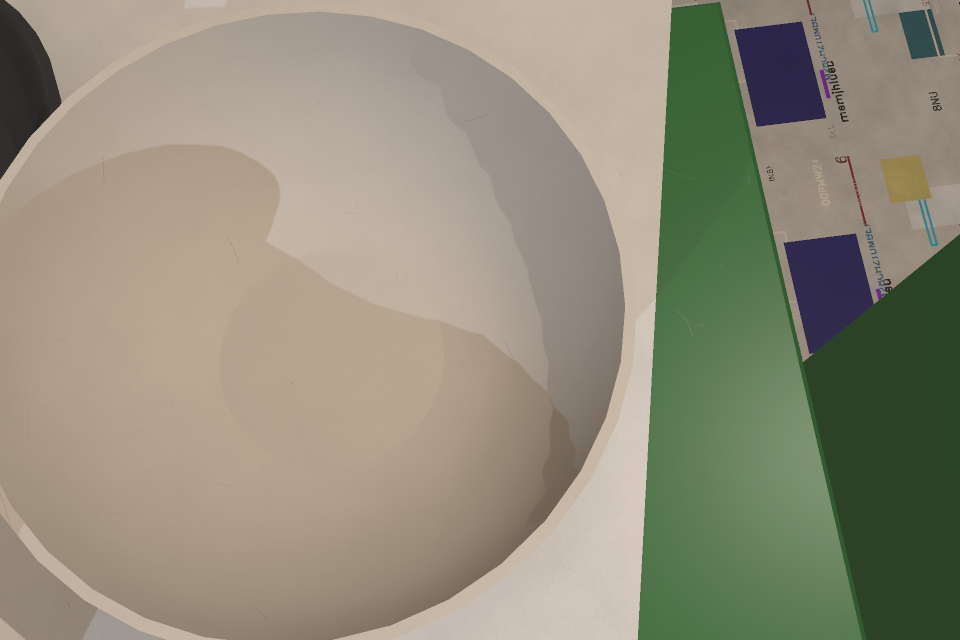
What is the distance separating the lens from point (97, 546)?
25.4cm

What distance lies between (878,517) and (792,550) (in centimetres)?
64.7

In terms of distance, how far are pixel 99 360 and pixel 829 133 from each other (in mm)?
1140

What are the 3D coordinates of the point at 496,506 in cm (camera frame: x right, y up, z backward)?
(0.4, -5.1, -27.1)

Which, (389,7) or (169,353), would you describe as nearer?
(169,353)

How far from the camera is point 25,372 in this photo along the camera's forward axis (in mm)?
270

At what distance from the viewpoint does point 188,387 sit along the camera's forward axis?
306mm

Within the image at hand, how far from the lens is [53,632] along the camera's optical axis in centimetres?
29.2

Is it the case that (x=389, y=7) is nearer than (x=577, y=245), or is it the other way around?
(x=577, y=245)

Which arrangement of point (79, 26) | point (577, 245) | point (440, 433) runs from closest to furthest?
point (577, 245)
point (440, 433)
point (79, 26)

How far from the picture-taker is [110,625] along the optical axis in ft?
0.960

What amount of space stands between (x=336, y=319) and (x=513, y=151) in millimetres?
77

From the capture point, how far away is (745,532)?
0.298m

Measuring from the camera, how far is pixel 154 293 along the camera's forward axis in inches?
12.06

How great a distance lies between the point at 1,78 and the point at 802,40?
3.802 feet

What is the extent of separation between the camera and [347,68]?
0.964ft

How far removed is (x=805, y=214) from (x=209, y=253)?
3.410ft

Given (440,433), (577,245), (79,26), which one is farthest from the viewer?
(79,26)

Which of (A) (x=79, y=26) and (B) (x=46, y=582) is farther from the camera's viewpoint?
(A) (x=79, y=26)

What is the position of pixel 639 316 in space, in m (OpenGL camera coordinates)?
(0.051, 0.001, -0.317)

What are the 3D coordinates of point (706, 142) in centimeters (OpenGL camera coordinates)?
(7.6, 5.9, -33.4)

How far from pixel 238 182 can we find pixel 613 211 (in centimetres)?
12.4

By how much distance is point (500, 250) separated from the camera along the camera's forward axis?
30.5 cm
